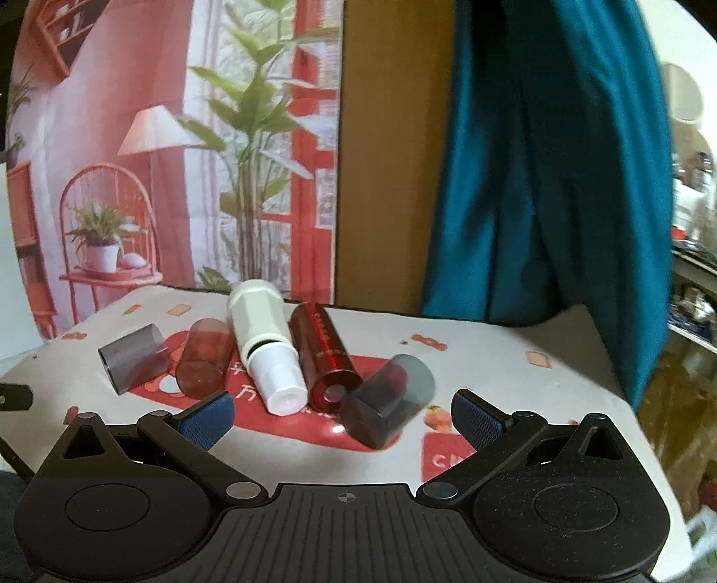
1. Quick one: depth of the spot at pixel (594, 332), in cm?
Depth: 46.6 cm.
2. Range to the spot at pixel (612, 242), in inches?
The depth is 13.2 in.
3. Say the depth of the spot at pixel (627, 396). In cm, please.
Depth: 37.1 cm.
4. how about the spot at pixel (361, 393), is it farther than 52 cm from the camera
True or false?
False
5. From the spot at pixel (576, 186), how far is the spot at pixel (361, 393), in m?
Close to 0.394 m.
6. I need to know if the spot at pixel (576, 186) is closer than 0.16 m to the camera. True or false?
False
